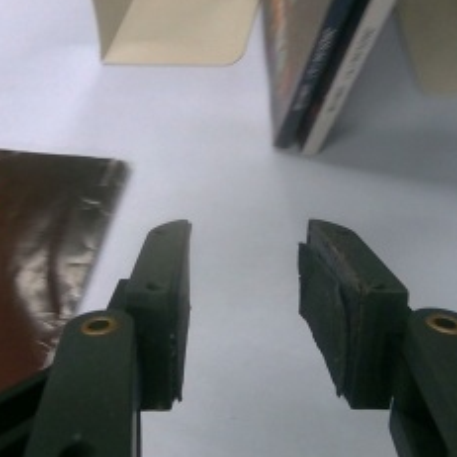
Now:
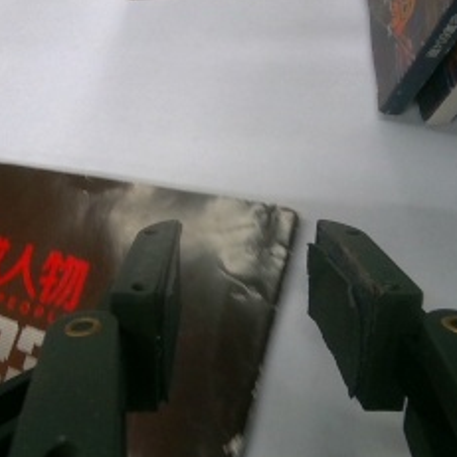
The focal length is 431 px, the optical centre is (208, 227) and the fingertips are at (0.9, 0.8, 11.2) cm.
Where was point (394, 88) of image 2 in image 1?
[280, 130]
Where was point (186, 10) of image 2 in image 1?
[146, 77]
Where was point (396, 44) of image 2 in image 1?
[280, 102]
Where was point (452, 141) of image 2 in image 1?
[320, 167]
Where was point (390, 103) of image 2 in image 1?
[279, 141]
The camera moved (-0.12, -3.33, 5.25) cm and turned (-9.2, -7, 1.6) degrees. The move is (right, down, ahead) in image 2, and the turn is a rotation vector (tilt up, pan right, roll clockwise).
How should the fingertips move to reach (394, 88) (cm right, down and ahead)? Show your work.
In image 1: (280, 130)
Lens distortion: small
With the camera's turn undone = (280, 130) rotated by (9.2, 7, -1.6) degrees = (337, 47)
Disparity in x = 337 − 394 = -57 px
Pixels from centre = 337 − 208 = 129 px
Depth = (focal length × move right − pixels from centre × move ahead) ÷ disparity = (431 × (-0.12) − 129 × 5.25) ÷ (-57) = (-51.72 − 677.25) ÷ (-57) = -728.97 ÷ (-57) = 12.8 cm
Right of the camera = (x − centre x) × depth ÷ focal length = (394 − 208) × 12.8 ÷ 431 = 5.5 cm
Down from the camera = (y − centre y) × depth ÷ focal length = (88 − 227) × 12.8 ÷ 431 = -4.1 cm
From the fingertips = (right, down, depth) − fingertips = (5.5, -4.1, 12.8) − (0.9, 0.8, 11.2) = (4.6, -4.9, 1.6) cm
Would closing now pinch that exact spot? no
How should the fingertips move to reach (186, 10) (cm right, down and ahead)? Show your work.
In image 1: (146, 77)
Lens distortion: small
With the camera's turn undone = (146, 77) rotated by (9.2, 7, -1.6) degrees = (191, -3)
Disparity in y = -3 − 10 = -13 px
Pixels from centre = -3 − 227 = -230 px
Depth = (focal length × move down − pixels from centre × move ahead) ÷ disparity = (431 × (-3.33) − (-230) × 5.25) ÷ (-13) = (-1435.23 − (-1207.5)) ÷ (-13) = -227.73 ÷ (-13) = 17.5 cm
Right of the camera = (x − centre x) × depth ÷ focal length = (186 − 208) × 17.5 ÷ 431 = -0.9 cm
Down from the camera = (y − centre y) × depth ÷ focal length = (10 − 227) × 17.5 ÷ 431 = -8.8 cm
From the fingertips = (right, down, depth) − fingertips = (-0.9, -8.8, 17.5) − (0.9, 0.8, 11.2) = (-1.8, -9.6, 6.3) cm
Would closing now pinch that exact spot? no
